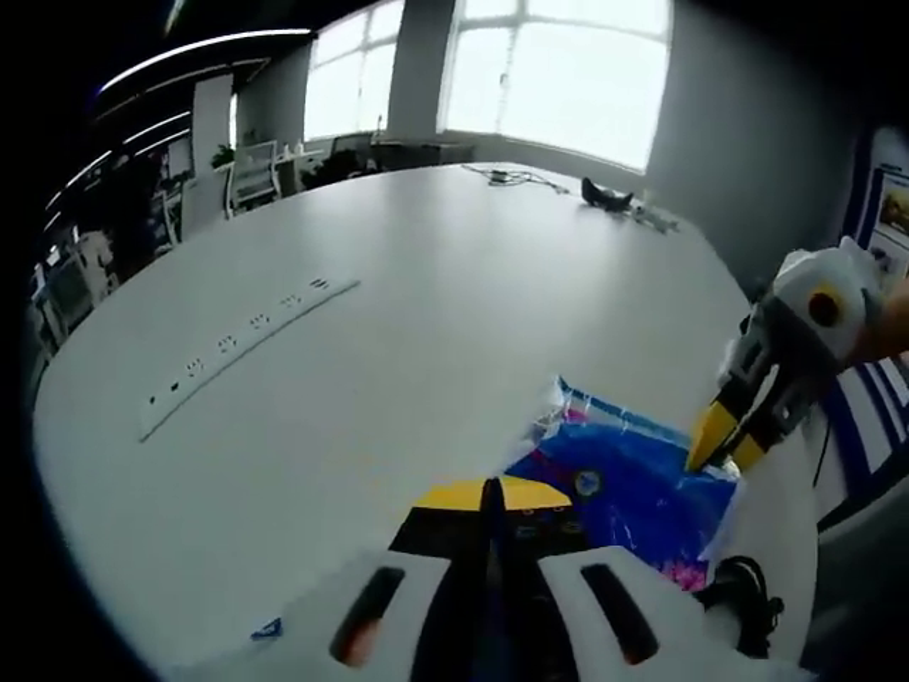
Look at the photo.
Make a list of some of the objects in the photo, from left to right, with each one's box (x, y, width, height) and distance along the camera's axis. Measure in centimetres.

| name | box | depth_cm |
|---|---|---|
| black cable | [462, 165, 108, 30] | 94.9 |
| black plastic object | [581, 178, 52, 35] | 83.1 |

